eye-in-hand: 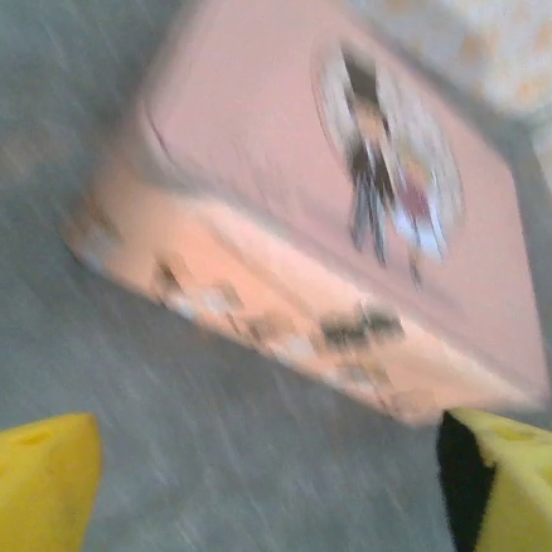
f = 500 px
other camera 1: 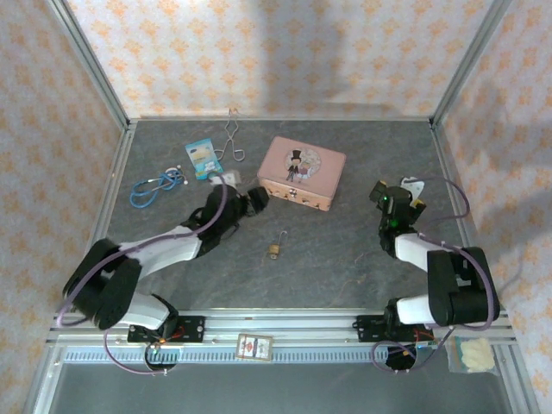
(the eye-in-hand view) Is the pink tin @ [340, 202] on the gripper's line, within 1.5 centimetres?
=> no
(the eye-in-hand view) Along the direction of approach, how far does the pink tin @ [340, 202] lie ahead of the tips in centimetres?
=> 12.4
